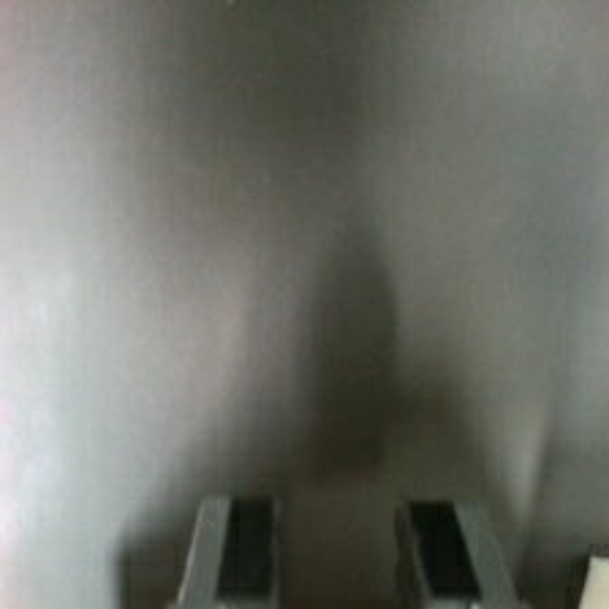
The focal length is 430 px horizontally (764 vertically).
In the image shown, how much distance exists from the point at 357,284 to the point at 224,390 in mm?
32

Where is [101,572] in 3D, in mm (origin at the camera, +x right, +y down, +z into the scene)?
(-50, 37, 103)

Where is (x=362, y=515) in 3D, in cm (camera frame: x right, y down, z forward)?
(1.3, 2.9, 10.2)

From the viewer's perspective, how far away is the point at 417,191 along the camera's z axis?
0.278 ft

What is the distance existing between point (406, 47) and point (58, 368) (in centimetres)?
7.9

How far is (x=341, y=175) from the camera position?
8.4cm

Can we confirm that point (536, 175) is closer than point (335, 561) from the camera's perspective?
Yes

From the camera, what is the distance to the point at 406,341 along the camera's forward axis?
0.302 feet

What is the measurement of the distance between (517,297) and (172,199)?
72 millimetres

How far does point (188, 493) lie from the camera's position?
99 millimetres

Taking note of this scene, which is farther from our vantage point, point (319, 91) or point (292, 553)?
point (292, 553)

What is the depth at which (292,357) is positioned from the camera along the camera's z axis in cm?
9.2

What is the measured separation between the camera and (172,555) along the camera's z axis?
103 millimetres

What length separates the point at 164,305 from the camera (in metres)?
0.089

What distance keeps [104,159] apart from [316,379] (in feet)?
0.160

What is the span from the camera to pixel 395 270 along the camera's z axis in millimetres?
88

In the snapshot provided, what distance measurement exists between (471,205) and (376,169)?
0.78 inches

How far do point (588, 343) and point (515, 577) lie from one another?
3.8 cm

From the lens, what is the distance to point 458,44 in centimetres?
7.9

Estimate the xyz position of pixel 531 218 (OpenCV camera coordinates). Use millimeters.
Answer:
(45, -9, 87)
